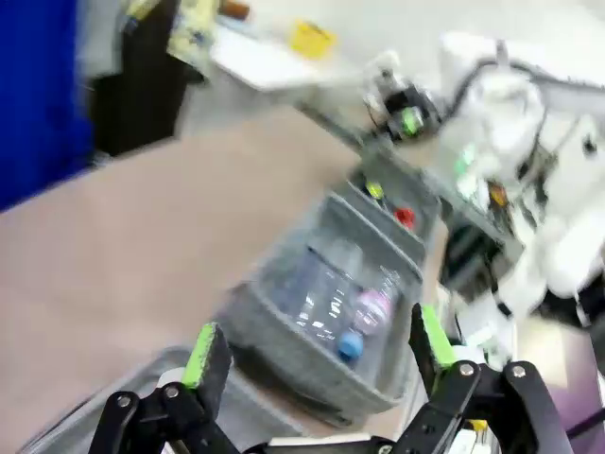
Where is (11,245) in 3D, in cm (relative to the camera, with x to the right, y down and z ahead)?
(-36.4, 1.7, 31.8)

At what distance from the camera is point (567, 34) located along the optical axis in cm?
200.0

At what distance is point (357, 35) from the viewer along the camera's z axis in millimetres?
2843

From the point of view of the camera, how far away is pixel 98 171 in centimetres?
47.6

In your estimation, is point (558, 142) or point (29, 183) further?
point (558, 142)

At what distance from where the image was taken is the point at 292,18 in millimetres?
2153

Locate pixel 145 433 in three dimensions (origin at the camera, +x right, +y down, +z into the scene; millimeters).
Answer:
(-48, 61, 84)

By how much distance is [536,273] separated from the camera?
67.0 centimetres

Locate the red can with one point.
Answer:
(404, 217)

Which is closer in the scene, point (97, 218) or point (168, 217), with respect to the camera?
point (97, 218)

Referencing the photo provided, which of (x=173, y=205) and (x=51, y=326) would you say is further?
(x=173, y=205)

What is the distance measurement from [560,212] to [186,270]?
341.4 centimetres

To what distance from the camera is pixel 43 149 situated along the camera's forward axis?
0.395 metres

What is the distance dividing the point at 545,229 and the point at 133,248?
858mm

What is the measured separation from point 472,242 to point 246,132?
1754mm

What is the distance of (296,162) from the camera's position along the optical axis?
0.783 m

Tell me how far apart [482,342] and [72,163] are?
97.7cm

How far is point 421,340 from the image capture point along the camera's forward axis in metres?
0.120
